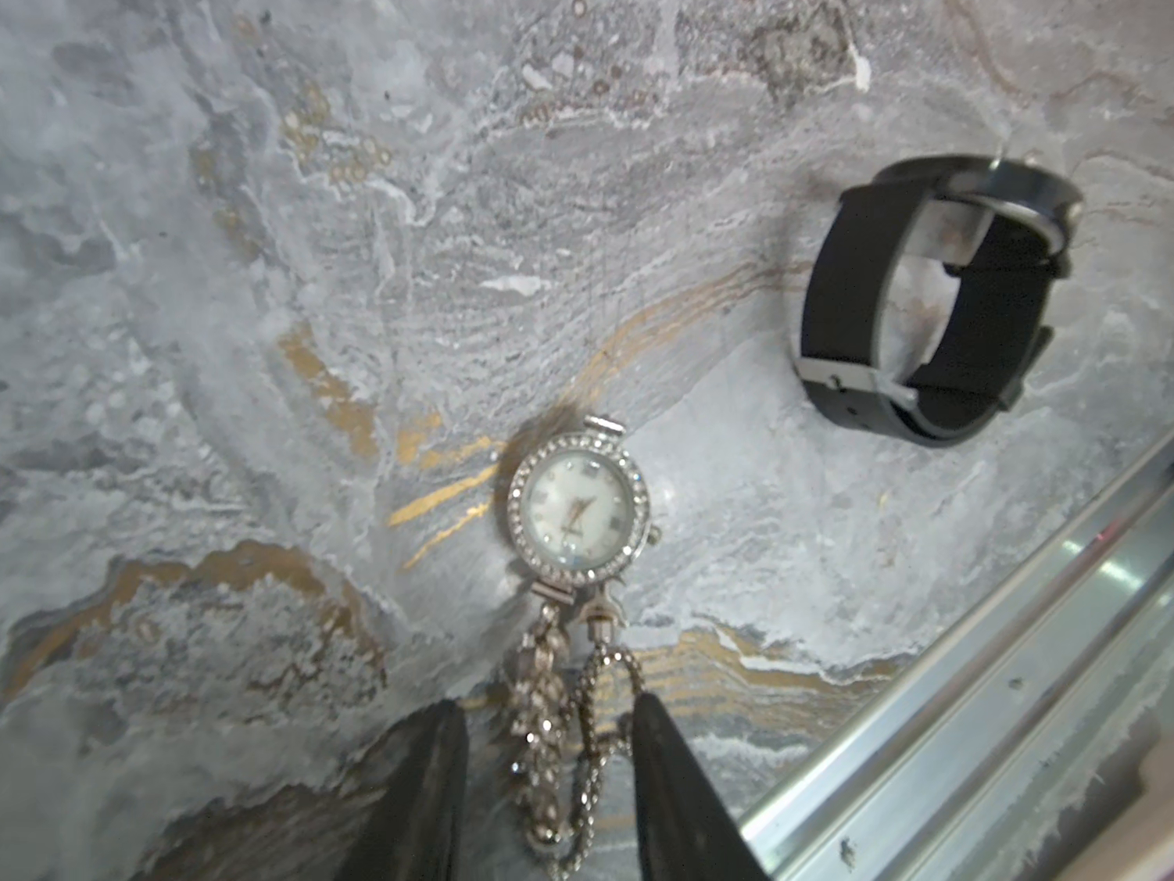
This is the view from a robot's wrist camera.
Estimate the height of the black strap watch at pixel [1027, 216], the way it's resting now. 1.5 inches
